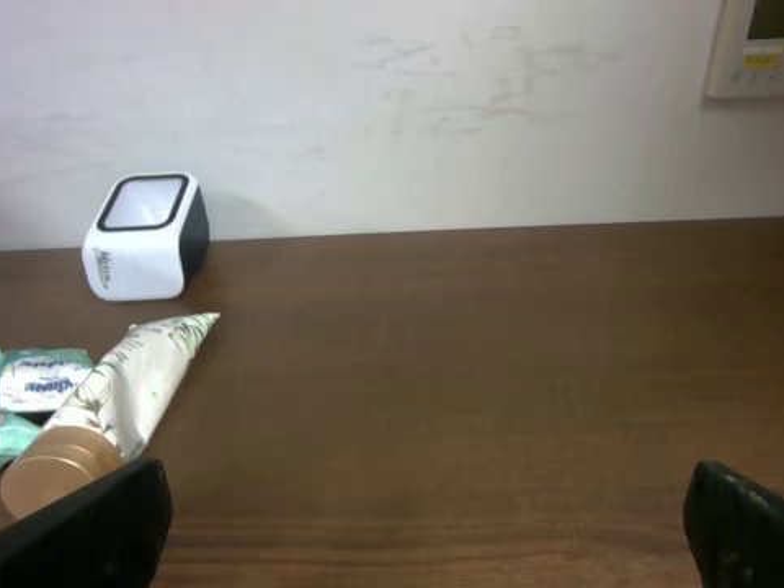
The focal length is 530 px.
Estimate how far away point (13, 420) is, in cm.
31.2
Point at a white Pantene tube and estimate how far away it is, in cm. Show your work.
Pixel: (100, 427)
Edge pixels: (80, 383), (146, 441)
Size in pixels = sqrt((146 - 80)^2 + (441 - 383)^2) = 88 px
True size: about 5.3 cm
Depth = focal length * true size / size in pixels = 530 * 5.3 / 88 = 31.9 cm
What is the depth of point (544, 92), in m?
0.562
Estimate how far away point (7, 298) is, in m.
0.522
